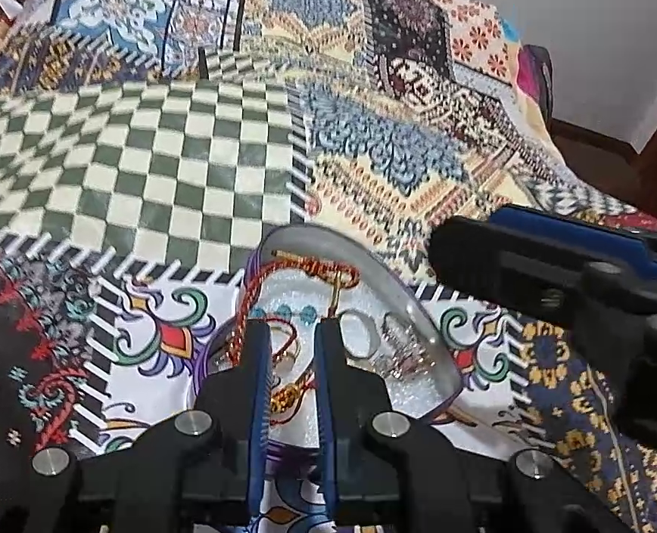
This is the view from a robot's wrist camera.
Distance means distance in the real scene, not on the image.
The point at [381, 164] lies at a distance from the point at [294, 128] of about 0.052 m.
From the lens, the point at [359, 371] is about 0.102 m away.
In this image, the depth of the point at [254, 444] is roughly 0.079 m.
